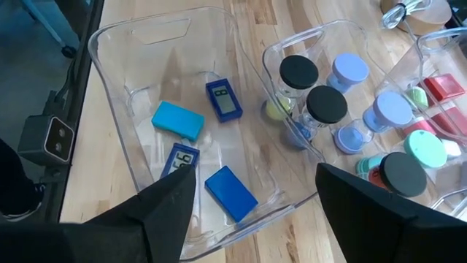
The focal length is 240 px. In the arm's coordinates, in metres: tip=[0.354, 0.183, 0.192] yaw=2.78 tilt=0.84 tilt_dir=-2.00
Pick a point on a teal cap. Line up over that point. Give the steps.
Teal cap: at (424, 146)
Where the gripper would land: (234, 221)
Offset right in the picture ≈ 0.203 m
Offset up in the picture ≈ 0.069 m
Picture right, in the arm's axes = (cos(yaw), sin(yaw)) = (cos(2.78), sin(2.78)) = (-0.935, 0.354)
Picture up, in the arm's axes = (-sin(yaw), cos(yaw)) = (-0.354, -0.935)
Move = offset right × picture right + offset up × picture up = 0.203 × (-0.935, 0.354) + 0.069 × (-0.354, -0.935) = (-0.214, 0.007) m
Goal = tip + move = (0.354, 0.183) + (-0.214, 0.007) = (0.140, 0.190) m
Distance to move = √((-0.214)² + 0.007²) = 0.214 m
Lined up to begin with (within 0.02 m)? 0.214 ≥ 0.02, so no
